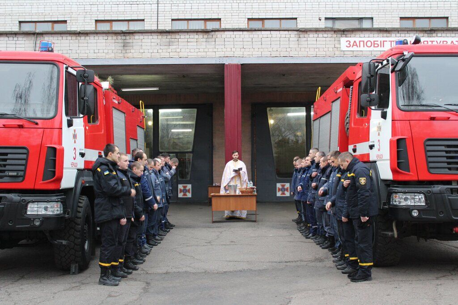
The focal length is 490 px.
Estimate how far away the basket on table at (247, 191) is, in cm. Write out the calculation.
Endpoints: (239, 190), (254, 190)
True size ≈ 38.1 cm
Size in the image = 254 − 239 = 15 px
Distance from the camera = focal length × true size / size in the image = 490 × 38.1 / 15 = 1244.6 cm
